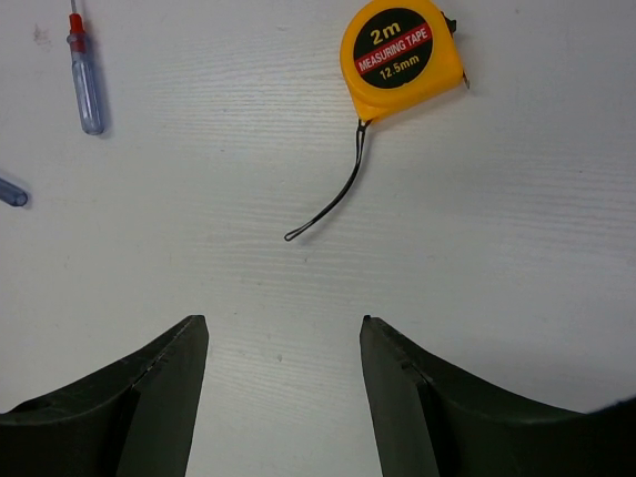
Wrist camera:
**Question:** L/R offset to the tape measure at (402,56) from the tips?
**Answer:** Right 6.0 cm

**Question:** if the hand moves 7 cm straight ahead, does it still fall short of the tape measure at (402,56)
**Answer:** Yes

